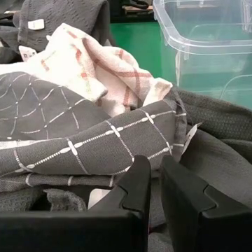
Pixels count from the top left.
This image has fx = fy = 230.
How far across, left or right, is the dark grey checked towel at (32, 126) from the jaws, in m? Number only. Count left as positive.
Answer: 0.113
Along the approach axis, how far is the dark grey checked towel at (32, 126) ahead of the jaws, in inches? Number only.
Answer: 4.8
